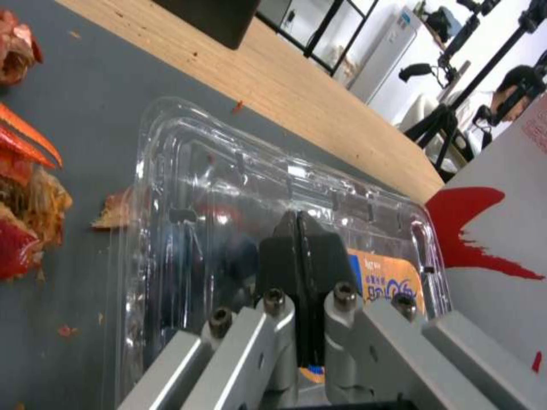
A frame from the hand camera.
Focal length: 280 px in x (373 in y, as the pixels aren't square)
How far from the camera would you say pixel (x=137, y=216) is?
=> 14.2 centimeters
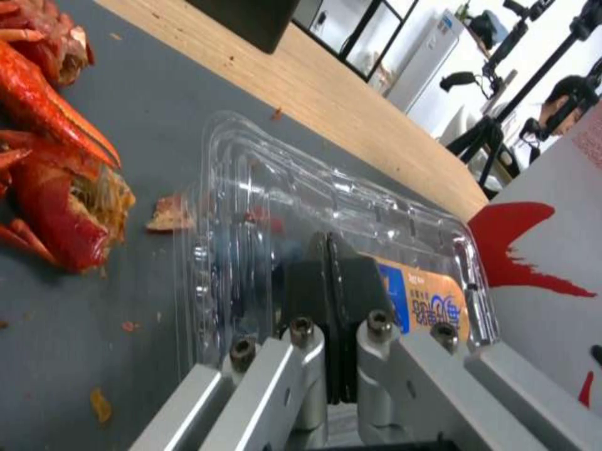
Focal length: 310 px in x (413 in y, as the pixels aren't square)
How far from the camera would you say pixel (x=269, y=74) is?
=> 31.6 centimeters
